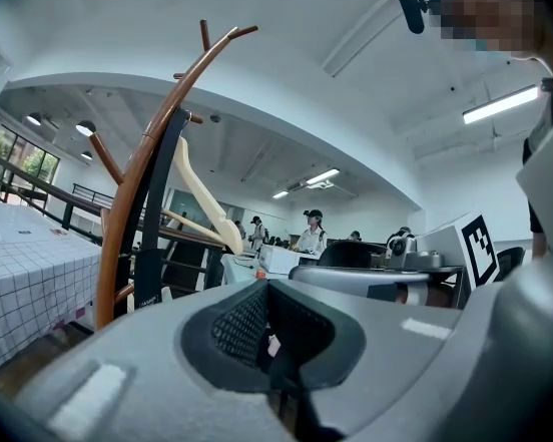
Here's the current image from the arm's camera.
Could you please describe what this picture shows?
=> The picture shows a wide-angle view of a bright indoor room with a wooden rack close to the camera, a grey device in the foreground, a cloth-covered table at the left and several people in the background.
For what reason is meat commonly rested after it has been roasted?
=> Resting allows the meat to retain more of its juices when it is carved.
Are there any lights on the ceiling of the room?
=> Yes, there are.
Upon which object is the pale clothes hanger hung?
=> The pale hanger is hung on the brown wooden rack.
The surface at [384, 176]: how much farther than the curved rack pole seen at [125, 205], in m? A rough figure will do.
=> 1.6 m.
